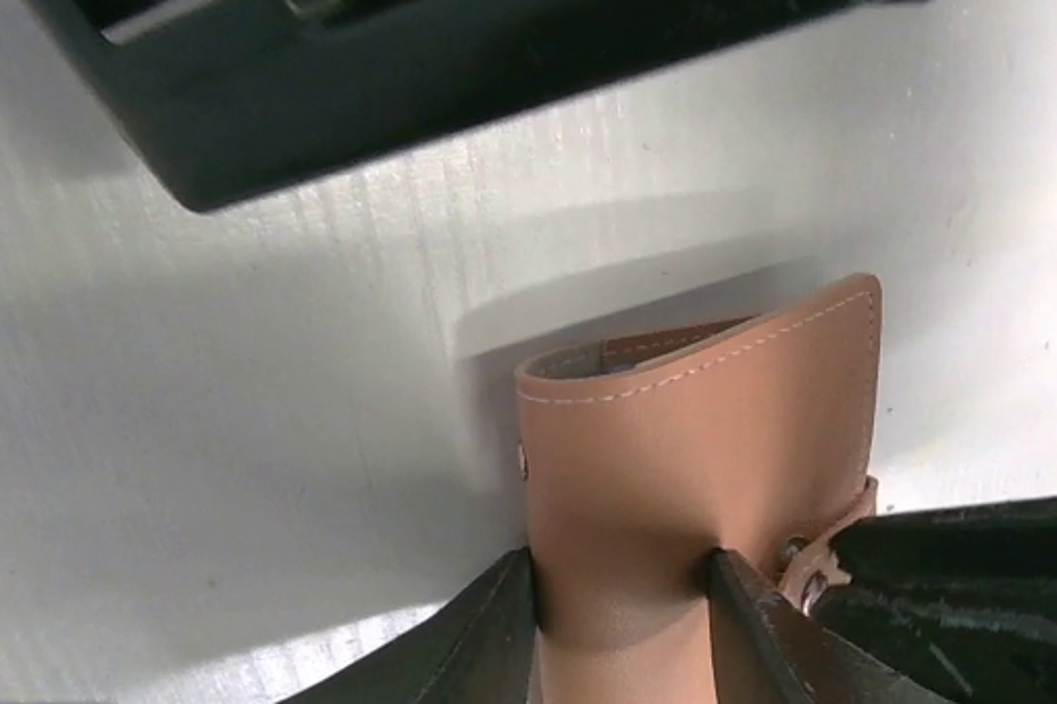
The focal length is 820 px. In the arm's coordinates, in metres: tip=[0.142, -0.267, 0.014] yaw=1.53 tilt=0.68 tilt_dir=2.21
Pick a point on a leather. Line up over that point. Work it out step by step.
Leather: pixel (677, 446)
Going straight down, the gripper lands at: (618, 565)
Gap right in the image ≈ 0.009 m
Gap up in the image ≈ 0.024 m
Image right, in the arm's axes = (cos(yaw), sin(yaw)) = (cos(1.53), sin(1.53)) = (0.041, 0.999)
Image up, in the arm's axes = (-sin(yaw), cos(yaw)) = (-0.999, 0.041)
Move = gap right × image right + gap up × image up = 0.009 × (0.041, 0.999) + 0.024 × (-0.999, 0.041) = (-0.024, 0.010) m
Goal = tip + move = (0.142, -0.267) + (-0.024, 0.010) = (0.118, -0.257) m
Distance to move = √((-0.024)² + 0.010²) = 0.026 m
Lined up already (within 0.02 m)? 0.026 ≥ 0.02, so no
